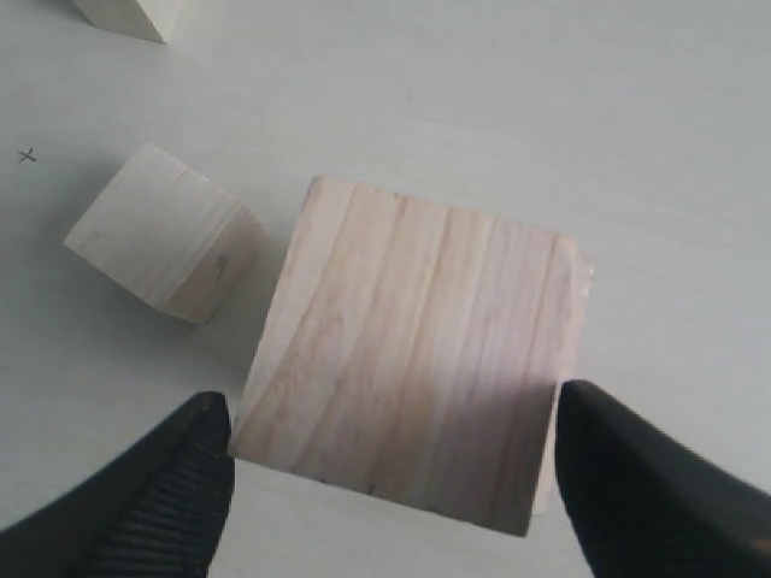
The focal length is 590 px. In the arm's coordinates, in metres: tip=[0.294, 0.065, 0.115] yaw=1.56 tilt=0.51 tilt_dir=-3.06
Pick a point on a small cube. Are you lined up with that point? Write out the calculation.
Small cube: at (162, 231)
Going straight down, the gripper lands at: (391, 432)
Offset right in the picture ≈ -0.087 m
Offset up in the picture ≈ 0.060 m
Picture right, in the arm's axes = (cos(yaw), sin(yaw)) = (cos(1.56), sin(1.56)) = (0.011, 1.000)
Picture up, in the arm's axes = (-sin(yaw), cos(yaw)) = (-1.000, 0.011)
Move = offset right × picture right + offset up × picture up = -0.087 × (0.011, 1.000) + 0.060 × (-1.000, 0.011) = (-0.061, -0.086) m
Goal = tip + move = (0.294, 0.065) + (-0.061, -0.086) = (0.233, -0.021) m
Distance to move = √((-0.061)² + (-0.086)²) = 0.105 m
Lined up (within 0.02 m)? 0.105 ≥ 0.02, so no
